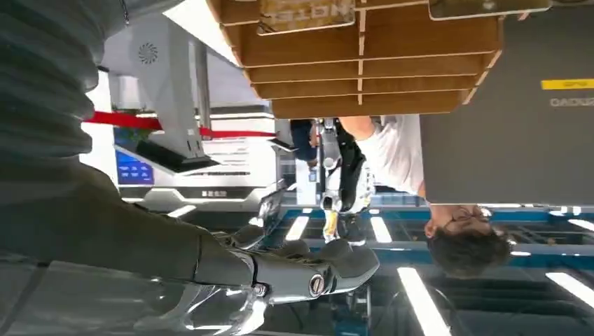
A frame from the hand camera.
Q: Who is nearer to the camera, pixel (499, 243) or pixel (338, 225)?
A: pixel (499, 243)
Q: What distance separates pixel (376, 30) from the camera?
A: 9.1 in
Q: What's the depth of pixel (387, 169) in this frame?
A: 40.1 in
Q: Estimate, in the real 3D scene, the distance from pixel (370, 73) to pixel (499, 243).
A: 30.7 in
Q: What's the z-distance of pixel (370, 73) from the camera?
A: 10.0 in
Q: Estimate how far from the lens pixel (388, 32) is.
A: 9.1 in
